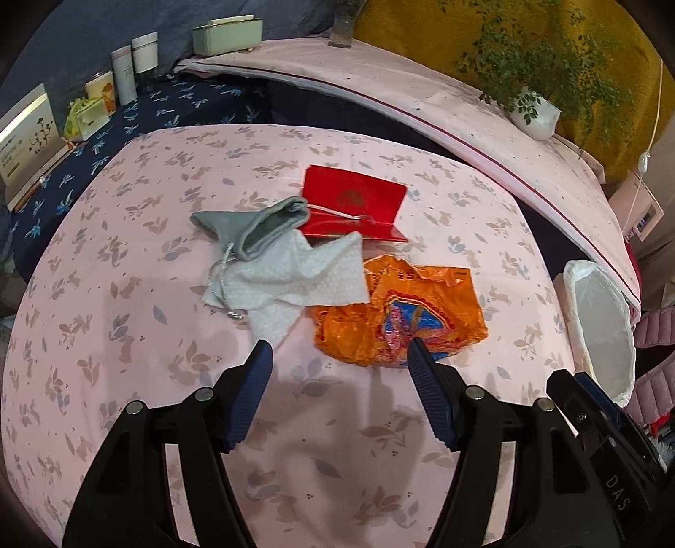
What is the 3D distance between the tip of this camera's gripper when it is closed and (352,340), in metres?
0.041

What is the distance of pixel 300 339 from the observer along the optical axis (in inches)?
6.98

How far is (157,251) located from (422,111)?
43.4 cm

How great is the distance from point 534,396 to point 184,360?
29.8 cm

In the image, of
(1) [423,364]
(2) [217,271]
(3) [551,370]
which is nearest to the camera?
(1) [423,364]

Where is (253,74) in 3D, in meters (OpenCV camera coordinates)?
(-0.194, -0.457, 0.443)

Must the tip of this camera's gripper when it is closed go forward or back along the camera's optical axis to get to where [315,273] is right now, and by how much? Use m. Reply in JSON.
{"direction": "forward", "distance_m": 0.029}

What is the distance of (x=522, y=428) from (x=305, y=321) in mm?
154

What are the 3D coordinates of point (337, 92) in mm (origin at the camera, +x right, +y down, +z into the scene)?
(-1, -333, 394)

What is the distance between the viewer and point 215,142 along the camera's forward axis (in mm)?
298

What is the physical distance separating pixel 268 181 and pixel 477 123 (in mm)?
459

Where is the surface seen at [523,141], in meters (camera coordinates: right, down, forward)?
(0.468, -0.336, 0.469)

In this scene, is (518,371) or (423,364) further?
(518,371)

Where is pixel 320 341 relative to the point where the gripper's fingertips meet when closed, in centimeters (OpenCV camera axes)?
(-1.2, 1.0, 3.8)

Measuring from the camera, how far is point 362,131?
0.452 metres

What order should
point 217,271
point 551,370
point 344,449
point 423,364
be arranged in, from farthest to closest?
1. point 551,370
2. point 217,271
3. point 344,449
4. point 423,364

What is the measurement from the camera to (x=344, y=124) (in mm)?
478

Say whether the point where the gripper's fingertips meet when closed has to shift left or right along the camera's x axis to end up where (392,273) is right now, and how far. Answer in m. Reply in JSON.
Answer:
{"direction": "right", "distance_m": 0.042}

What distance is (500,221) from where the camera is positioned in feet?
0.968

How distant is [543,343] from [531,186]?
27.3cm

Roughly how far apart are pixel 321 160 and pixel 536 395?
347 mm

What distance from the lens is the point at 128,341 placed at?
14.9 centimetres

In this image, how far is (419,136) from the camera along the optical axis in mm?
384

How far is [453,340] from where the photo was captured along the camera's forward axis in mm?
180

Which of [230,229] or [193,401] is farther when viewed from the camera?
[230,229]

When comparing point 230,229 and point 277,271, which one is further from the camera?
point 230,229

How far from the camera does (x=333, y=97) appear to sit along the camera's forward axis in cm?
43.8
